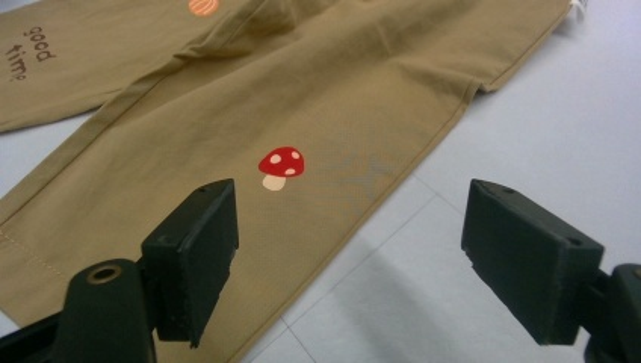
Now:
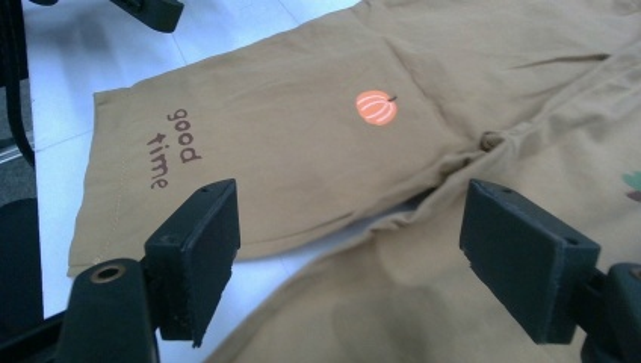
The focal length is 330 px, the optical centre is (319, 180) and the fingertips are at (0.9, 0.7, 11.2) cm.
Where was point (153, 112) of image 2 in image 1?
[10, 32]
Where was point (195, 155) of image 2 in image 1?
[50, 54]
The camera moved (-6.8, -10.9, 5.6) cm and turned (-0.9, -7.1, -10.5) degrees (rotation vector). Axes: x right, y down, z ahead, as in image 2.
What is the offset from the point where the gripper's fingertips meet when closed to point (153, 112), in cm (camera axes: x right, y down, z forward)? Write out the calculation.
Match in image 1: (10, 32)
Lens distortion: small
Without the rotation = (10, 32) rotated by (0.9, 7.1, 10.5) degrees = (105, -6)
Shift in y = -6 - 112 = -118 px
Pixels from centre = -6 - 180 = -186 px
Depth = (focal length * move down - pixels from centre * move ahead) / shift = (330 * (-10.9) - (-186) * 5.6) / (-118) = (-3597 - (-1041.6)) / (-118) = -2555.4 / (-118) = 21.7 cm
Right of the camera ≈ -11.0 cm
Down from the camera ≈ -4.6 cm
From the fingertips = (right, down, depth) - fingertips = (-11.0, -4.6, 21.7) - (0.9, 0.7, 11.2) = (-11.9, -5.3, 10.5) cm
Between the fingers? no
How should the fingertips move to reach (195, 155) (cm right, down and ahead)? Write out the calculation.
Match in image 1: (50, 54)
Lens distortion: small
Without the rotation = (50, 54) rotated by (0.9, 7.1, 10.5) degrees = (135, 19)
Shift in y = 19 - 155 = -136 px
Pixels from centre = 19 - 180 = -161 px
Depth = (focal length * move down - pixels from centre * move ahead) / shift = (330 * (-10.9) - (-161) * 5.6) / (-136) = (-3597 - (-901.6)) / (-136) = -2695.4 / (-136) = 19.8 cm
Right of the camera = (x - centre x) * depth / focal length = (195 - 319) * 19.8 / 330 = -7.4 cm
Down from the camera = (y - centre y) * depth / focal length = (155 - 180) * 19.8 / 330 = -1.5 cm
From the fingertips = (right, down, depth) - fingertips = (-7.4, -1.5, 19.8) - (0.9, 0.7, 11.2) = (-8.3, -2.2, 8.6) cm
Between the fingers? no
